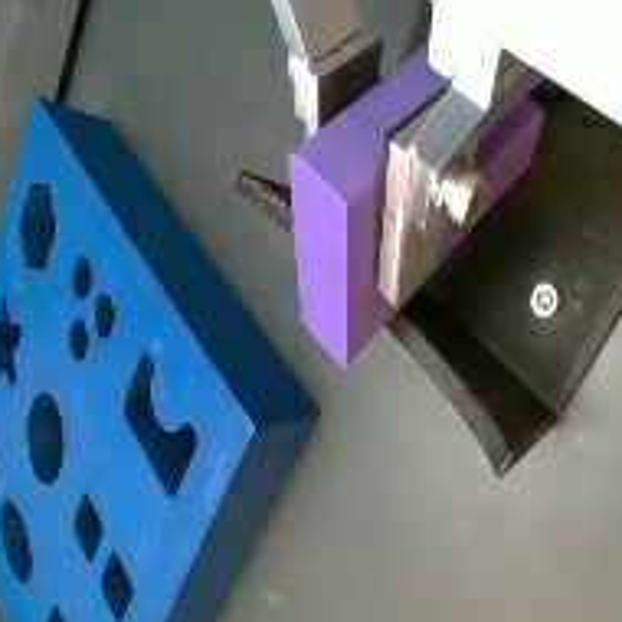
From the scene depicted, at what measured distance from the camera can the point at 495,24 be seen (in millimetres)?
77

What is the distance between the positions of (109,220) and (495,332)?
201mm

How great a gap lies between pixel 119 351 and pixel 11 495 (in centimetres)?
13.9

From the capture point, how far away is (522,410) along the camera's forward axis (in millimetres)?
167

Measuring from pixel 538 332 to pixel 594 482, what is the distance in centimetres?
4.7

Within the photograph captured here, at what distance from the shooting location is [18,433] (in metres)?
0.335

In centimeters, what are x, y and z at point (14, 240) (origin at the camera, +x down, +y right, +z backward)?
(-3.4, -19.0, -33.8)

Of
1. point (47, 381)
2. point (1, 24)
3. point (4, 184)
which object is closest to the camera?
point (47, 381)

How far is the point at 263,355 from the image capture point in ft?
0.867

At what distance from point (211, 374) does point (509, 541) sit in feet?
0.454

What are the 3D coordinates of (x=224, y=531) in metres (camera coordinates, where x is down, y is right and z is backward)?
(0.081, -0.042, -0.248)

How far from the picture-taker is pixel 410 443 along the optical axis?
22.9 cm

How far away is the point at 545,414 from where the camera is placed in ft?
0.593

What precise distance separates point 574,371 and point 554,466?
0.030 meters

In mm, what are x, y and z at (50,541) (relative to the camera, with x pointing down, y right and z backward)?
(105, -157, -311)

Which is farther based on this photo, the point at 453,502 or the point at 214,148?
the point at 214,148

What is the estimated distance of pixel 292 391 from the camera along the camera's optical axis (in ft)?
0.842

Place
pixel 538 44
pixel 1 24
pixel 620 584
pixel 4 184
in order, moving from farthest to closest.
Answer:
1. pixel 4 184
2. pixel 1 24
3. pixel 620 584
4. pixel 538 44

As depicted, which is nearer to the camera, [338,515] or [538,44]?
[538,44]

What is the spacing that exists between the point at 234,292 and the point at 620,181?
0.194 m

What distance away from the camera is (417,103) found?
0.135 metres

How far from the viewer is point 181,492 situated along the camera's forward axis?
0.244 meters
